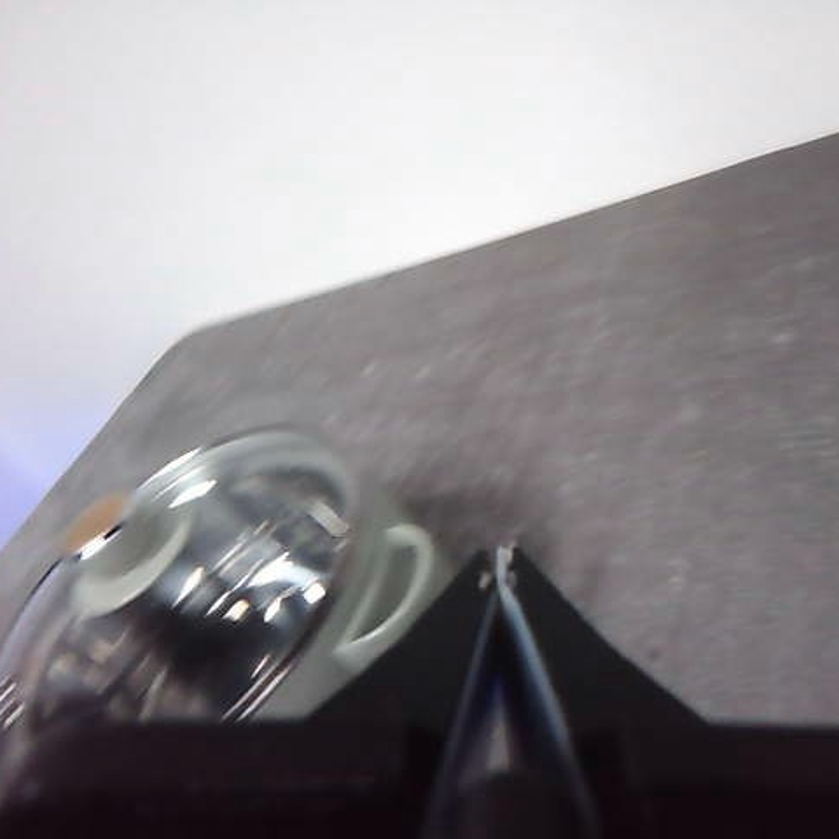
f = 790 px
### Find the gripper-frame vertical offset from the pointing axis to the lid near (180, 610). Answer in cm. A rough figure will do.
23 cm down

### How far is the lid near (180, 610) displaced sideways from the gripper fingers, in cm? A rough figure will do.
21 cm left

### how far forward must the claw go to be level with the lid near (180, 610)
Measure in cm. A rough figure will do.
About 32 cm

